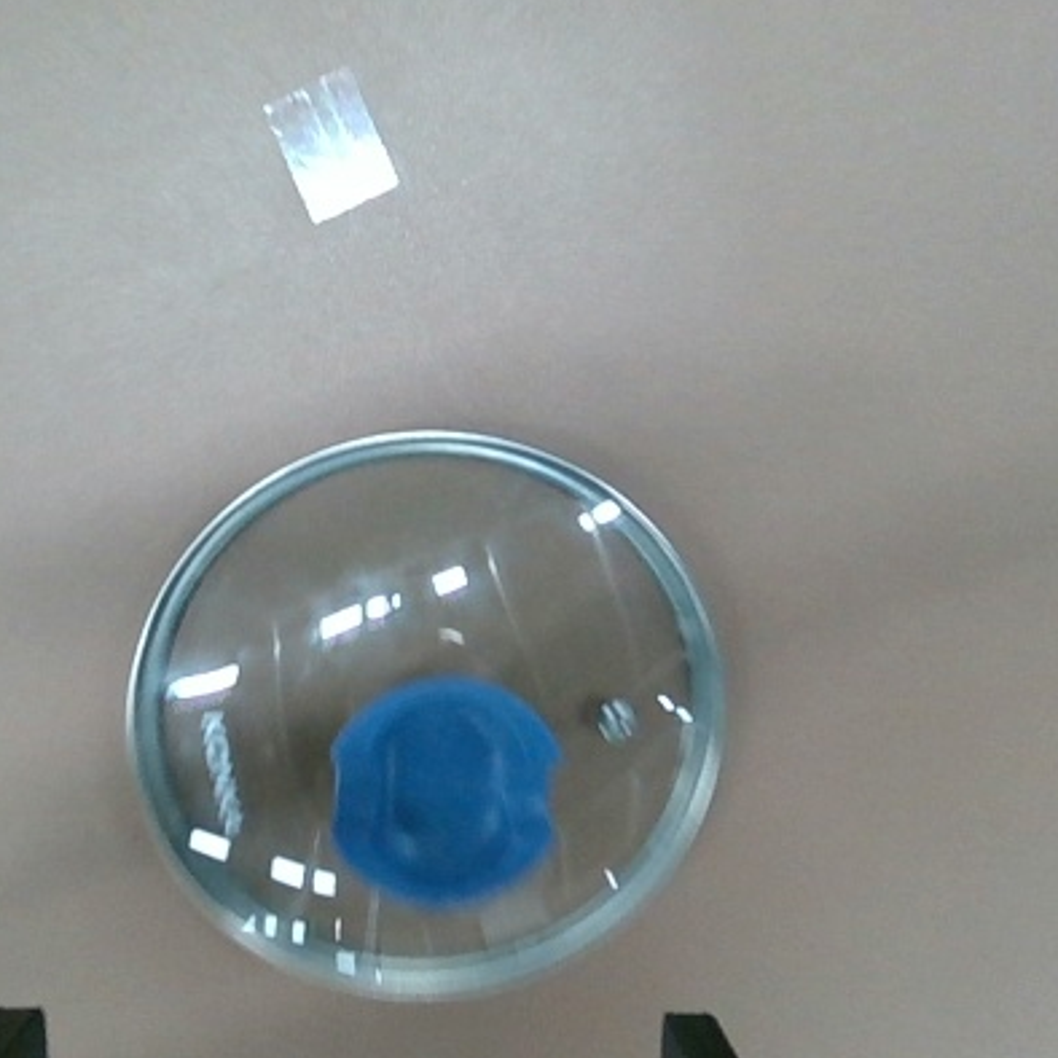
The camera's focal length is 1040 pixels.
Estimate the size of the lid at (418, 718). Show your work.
Physical size ≈ 16.9 cm
Opposite edges: (165, 845), (691, 582)
Apparent size = √((691 − 165)² + (845 − 582)²) = 588 px
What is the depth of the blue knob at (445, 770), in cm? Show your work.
Physical size ≈ 5.9 cm
Opposite edges: (441, 909), (449, 678)
Apparent size = √((449 − 441)² + (909 − 678)²) = 231 px
Distance = focal length × physical size ÷ apparent size = 1040 × 5.9 ÷ 231 = 26.6 cm
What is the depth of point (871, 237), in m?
0.273
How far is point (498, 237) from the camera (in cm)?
26.8
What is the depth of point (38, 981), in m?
0.317
